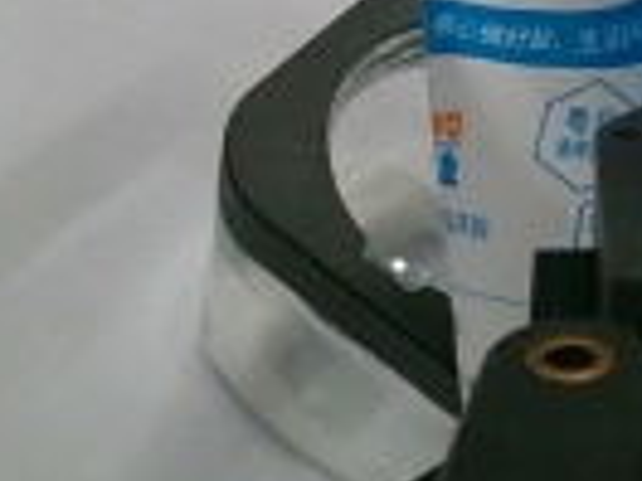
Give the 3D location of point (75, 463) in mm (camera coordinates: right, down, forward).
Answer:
(-46, 44, 229)

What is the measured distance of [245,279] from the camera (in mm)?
187

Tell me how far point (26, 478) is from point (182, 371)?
35 millimetres

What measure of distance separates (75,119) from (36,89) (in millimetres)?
12

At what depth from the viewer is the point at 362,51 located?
7.25 inches

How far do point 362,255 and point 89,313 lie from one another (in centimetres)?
9.6

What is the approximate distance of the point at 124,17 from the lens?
28.1 centimetres

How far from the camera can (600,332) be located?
0.076 meters

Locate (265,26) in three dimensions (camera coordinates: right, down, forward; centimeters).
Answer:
(-1.3, -5.6, 28.5)

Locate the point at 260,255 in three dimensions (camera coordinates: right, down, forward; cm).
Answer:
(-0.9, 0.2, 17.5)

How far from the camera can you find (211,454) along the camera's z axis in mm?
233

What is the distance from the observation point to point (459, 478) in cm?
6.4

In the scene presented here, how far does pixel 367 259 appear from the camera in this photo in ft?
0.541

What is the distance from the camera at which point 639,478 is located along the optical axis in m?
0.061

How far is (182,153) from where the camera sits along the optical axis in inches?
10.43
